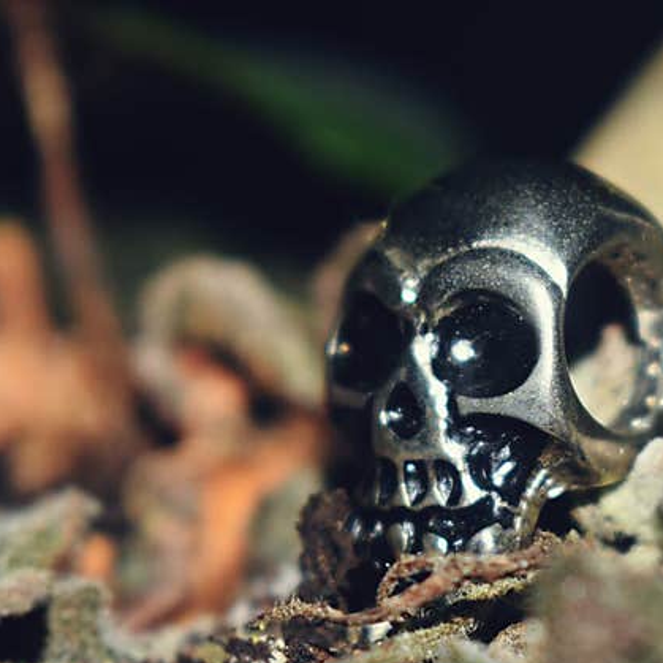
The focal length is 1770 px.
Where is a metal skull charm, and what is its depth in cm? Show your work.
Pixel: (502, 356)
Endpoints: (359, 546), (619, 192)
Size in pixels = sqrt((619 - 359)^2 + (546 - 192)^2) = 439 px
Real size: about 1.2 cm
Distance = focal length * real size / size in pixels = 1770 * 1.2 / 439 = 4.8 cm
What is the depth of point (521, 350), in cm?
4.8
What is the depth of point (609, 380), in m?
0.051
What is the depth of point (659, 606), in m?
0.041
